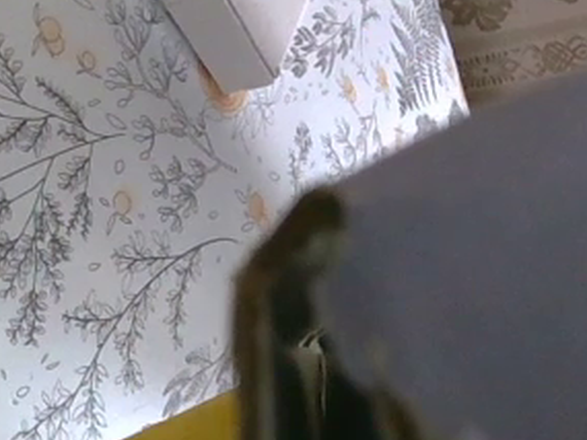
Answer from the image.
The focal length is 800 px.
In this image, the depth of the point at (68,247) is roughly 28cm.
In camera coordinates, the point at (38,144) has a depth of 27cm.
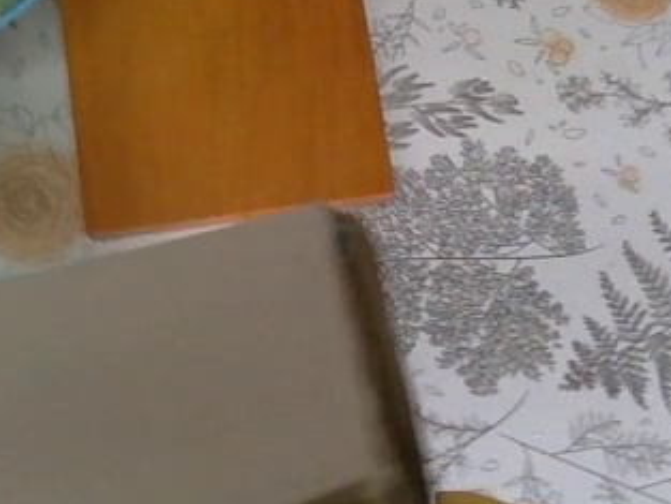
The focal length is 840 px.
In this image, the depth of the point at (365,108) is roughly 34cm.
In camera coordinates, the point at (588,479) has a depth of 35cm.
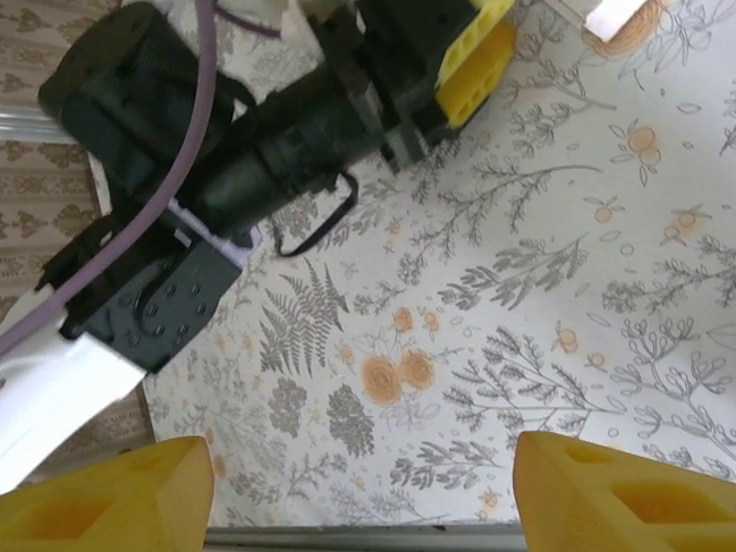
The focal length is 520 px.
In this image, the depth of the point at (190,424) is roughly 67cm.
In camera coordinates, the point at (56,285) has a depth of 26cm.
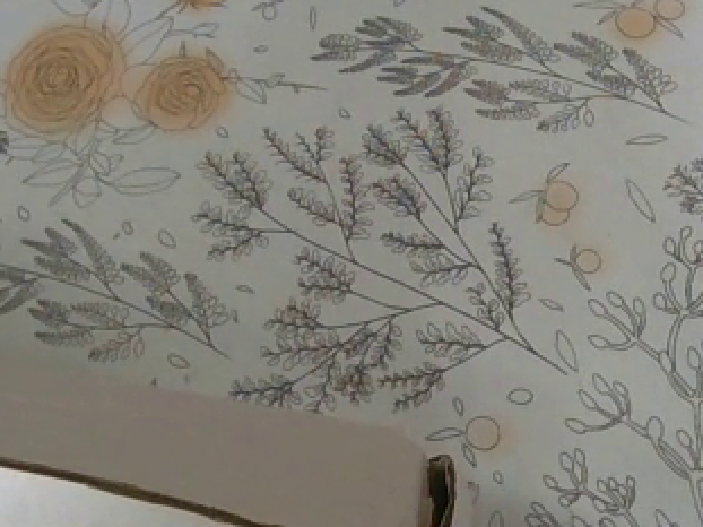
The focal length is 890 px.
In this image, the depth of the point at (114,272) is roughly 26cm.
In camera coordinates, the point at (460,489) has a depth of 23cm.
